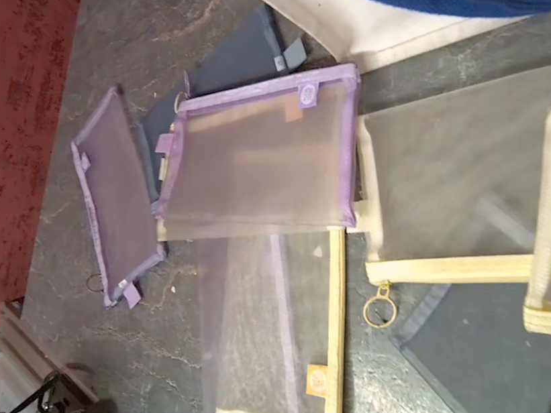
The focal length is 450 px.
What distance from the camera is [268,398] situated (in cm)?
39.5

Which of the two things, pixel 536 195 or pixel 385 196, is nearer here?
pixel 536 195

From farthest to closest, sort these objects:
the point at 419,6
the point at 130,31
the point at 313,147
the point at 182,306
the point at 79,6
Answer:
the point at 79,6 → the point at 130,31 → the point at 182,306 → the point at 313,147 → the point at 419,6

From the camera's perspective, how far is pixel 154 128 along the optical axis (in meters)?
0.537

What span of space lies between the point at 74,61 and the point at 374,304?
0.570 m

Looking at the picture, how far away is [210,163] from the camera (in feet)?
1.435

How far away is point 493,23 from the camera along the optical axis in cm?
28.4

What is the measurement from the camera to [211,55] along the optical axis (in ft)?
1.579

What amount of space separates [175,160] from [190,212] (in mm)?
55

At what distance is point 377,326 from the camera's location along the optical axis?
13.06 inches

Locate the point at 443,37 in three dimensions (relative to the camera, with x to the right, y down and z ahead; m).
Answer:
(0.122, -0.114, 0.307)

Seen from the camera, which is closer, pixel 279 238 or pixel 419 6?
pixel 419 6

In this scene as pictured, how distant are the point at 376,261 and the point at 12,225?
65.0 centimetres

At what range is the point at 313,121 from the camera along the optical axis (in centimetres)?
36.2

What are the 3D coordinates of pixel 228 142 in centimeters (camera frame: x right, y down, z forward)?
(-4.2, -5.7, 42.6)

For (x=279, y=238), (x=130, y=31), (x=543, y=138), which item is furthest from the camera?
(x=130, y=31)

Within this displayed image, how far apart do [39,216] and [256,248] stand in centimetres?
44.3

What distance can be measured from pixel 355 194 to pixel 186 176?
0.185 metres

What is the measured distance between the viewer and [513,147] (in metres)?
0.269

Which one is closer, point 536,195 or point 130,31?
point 536,195

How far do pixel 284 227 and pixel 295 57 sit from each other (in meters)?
0.143

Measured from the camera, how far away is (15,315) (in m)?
0.748

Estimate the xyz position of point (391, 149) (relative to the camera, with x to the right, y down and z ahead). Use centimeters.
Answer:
(8.7, -4.0, 32.4)
